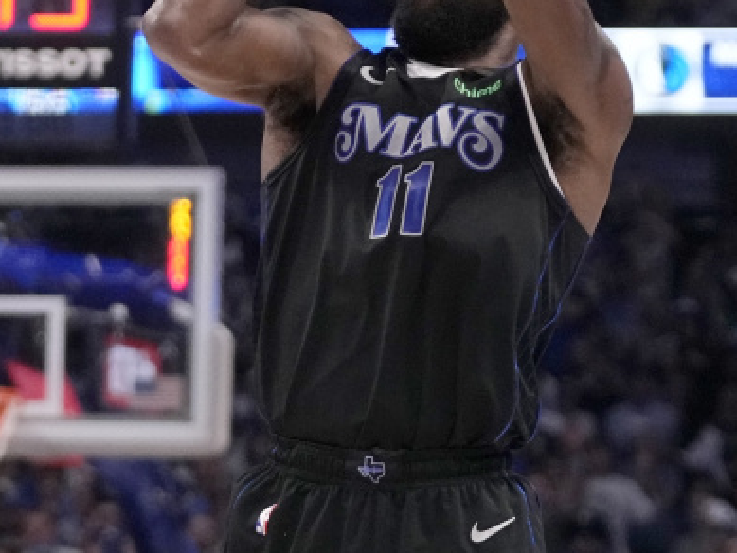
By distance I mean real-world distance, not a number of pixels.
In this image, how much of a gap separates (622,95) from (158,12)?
2.38 ft

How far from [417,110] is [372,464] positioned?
0.54 metres

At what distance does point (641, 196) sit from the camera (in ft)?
89.3

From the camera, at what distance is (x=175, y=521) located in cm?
1804

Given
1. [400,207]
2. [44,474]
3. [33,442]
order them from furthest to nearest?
[44,474]
[33,442]
[400,207]

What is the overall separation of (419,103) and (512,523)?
62 centimetres

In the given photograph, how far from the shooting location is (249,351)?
2469 centimetres

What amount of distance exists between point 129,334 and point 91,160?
2.59 feet

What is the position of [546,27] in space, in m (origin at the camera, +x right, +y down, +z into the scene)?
(0.24, -0.34, 5.82)

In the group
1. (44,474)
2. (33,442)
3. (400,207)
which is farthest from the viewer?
(44,474)

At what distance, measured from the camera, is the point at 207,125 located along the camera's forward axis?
26.8m

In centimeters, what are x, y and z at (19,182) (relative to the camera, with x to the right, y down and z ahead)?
(-118, -32, 1450)

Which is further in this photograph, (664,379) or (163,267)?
(664,379)

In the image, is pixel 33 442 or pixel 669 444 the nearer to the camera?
pixel 33 442

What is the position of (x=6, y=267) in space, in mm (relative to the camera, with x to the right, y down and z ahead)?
(-1306, -31, 15482)

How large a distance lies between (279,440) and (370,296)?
337 mm

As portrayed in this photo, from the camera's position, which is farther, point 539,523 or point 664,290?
point 664,290

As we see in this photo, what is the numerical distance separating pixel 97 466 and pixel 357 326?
48.8 ft

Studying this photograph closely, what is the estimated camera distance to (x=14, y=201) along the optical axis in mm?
14692

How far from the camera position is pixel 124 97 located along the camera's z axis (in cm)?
1528

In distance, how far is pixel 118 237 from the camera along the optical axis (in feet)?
50.0

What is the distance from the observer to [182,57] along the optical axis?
587 centimetres

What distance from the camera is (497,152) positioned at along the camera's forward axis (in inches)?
239
